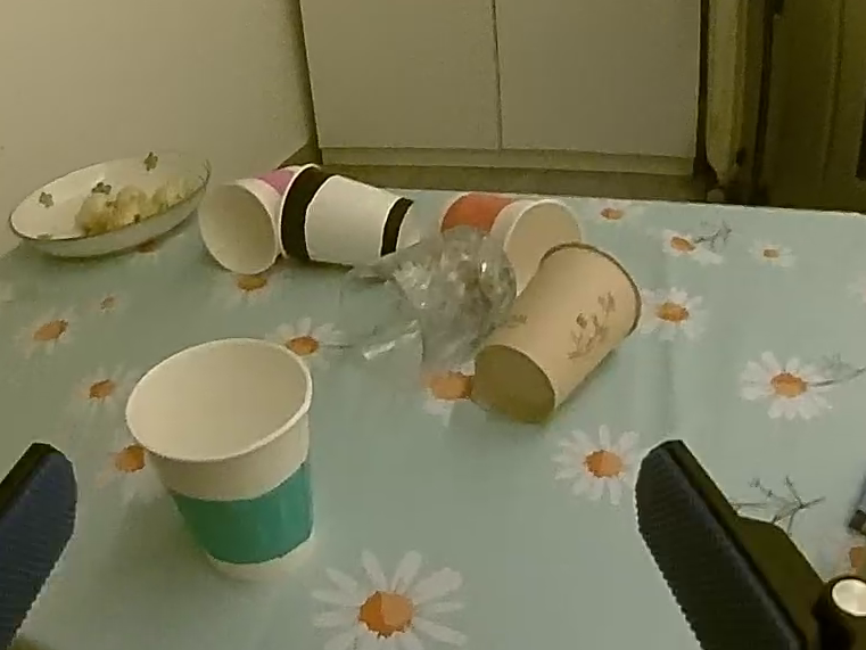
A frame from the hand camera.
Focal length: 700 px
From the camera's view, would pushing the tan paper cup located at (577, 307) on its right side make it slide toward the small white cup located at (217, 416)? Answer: Yes.
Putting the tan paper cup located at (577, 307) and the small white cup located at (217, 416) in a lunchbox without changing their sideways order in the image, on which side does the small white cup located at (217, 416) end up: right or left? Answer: Left.
